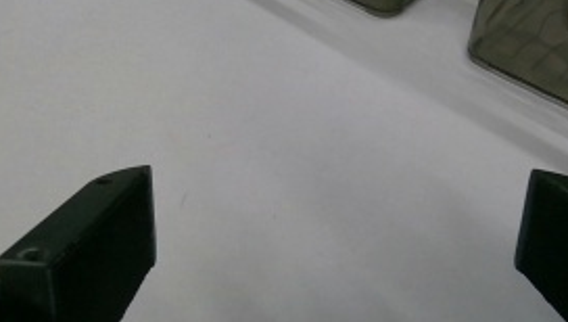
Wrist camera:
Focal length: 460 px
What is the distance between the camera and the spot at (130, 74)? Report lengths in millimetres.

About 208 millimetres.

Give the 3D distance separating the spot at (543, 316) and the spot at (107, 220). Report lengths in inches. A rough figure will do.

About 5 inches.

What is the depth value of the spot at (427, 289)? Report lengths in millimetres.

About 136 millimetres.

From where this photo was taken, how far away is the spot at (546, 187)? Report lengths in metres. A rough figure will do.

About 0.09 metres.

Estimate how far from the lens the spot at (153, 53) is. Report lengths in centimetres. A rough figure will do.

About 22 centimetres.

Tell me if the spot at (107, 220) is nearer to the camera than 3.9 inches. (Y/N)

Y.

